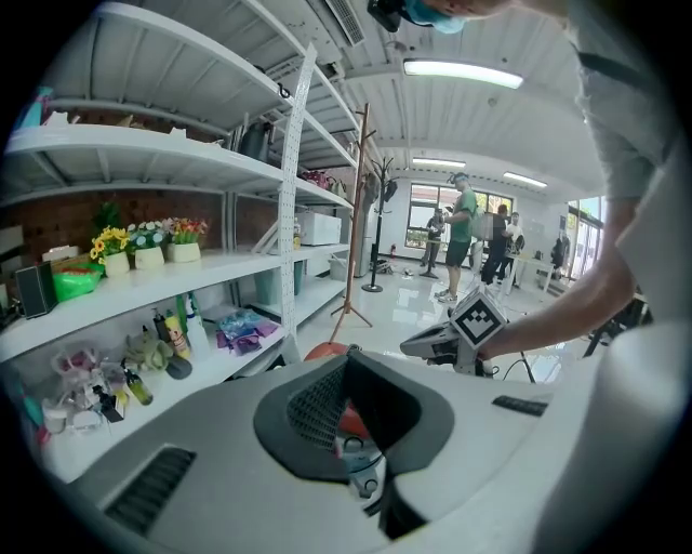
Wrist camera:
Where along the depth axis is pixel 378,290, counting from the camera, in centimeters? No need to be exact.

215 cm

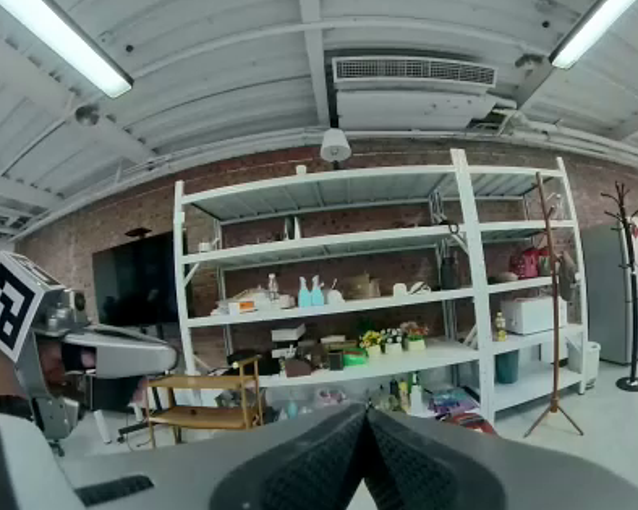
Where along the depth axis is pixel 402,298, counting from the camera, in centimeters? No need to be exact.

139 cm

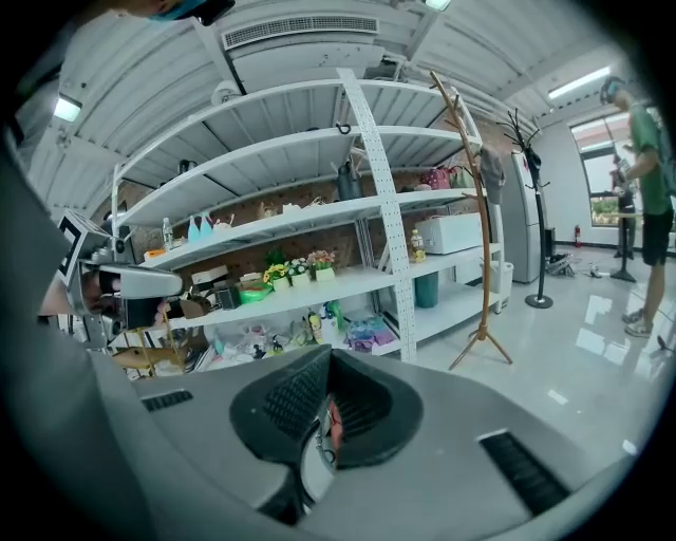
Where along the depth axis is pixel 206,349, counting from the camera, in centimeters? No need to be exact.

100 cm

